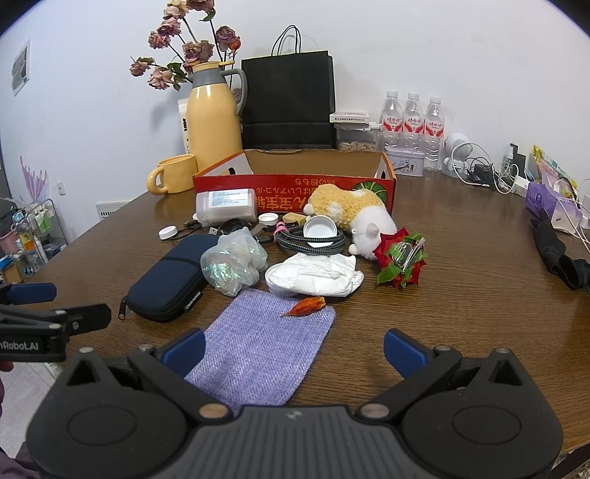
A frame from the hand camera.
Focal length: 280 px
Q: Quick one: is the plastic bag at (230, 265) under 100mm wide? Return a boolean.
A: true
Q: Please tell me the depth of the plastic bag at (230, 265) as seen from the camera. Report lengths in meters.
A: 0.254m
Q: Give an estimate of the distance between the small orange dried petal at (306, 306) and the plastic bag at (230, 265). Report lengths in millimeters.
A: 81mm
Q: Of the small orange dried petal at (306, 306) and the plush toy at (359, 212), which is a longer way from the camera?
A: the plush toy
